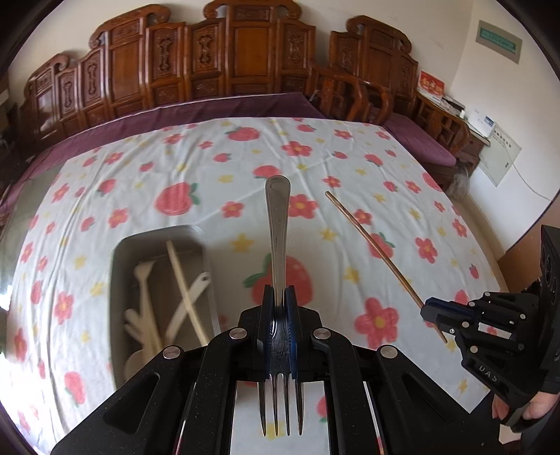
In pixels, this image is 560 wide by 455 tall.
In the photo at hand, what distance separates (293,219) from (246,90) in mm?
1018

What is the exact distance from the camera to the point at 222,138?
0.459 meters

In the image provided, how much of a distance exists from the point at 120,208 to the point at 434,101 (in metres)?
1.860

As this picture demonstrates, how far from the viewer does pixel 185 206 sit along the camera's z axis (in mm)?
326

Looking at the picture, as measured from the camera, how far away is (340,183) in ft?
1.305

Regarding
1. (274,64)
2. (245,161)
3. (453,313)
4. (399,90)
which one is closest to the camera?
(453,313)

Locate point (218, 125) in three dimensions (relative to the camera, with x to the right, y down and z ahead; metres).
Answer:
(-0.163, -0.301, 0.500)

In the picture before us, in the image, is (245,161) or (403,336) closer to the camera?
(403,336)

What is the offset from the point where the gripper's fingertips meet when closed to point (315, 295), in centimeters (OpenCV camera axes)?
(4.6, 3.7, 13.2)

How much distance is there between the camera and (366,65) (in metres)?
0.933

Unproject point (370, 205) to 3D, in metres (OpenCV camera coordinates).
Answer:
(0.169, -0.061, 0.373)

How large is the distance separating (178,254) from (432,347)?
387mm

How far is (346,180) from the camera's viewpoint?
1.339 ft

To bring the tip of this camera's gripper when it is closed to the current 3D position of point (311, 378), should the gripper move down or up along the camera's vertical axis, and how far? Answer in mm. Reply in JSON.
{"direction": "down", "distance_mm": 17}

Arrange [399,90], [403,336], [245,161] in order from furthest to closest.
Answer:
[399,90] → [245,161] → [403,336]

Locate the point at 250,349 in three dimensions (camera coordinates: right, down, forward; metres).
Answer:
(-0.012, 0.044, 0.076)

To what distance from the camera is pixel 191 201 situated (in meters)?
0.334

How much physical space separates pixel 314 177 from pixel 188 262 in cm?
27.3

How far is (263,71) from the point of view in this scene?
905mm

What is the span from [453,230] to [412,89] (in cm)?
137.3

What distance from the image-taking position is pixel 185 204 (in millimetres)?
328

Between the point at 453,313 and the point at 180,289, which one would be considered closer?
the point at 453,313

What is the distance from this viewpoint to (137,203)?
0.321m

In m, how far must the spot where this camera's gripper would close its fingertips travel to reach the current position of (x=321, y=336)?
0.056

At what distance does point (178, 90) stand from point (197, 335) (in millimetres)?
1198

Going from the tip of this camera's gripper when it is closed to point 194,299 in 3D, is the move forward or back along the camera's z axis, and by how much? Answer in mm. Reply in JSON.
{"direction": "forward", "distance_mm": 90}

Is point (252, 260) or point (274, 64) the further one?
point (274, 64)
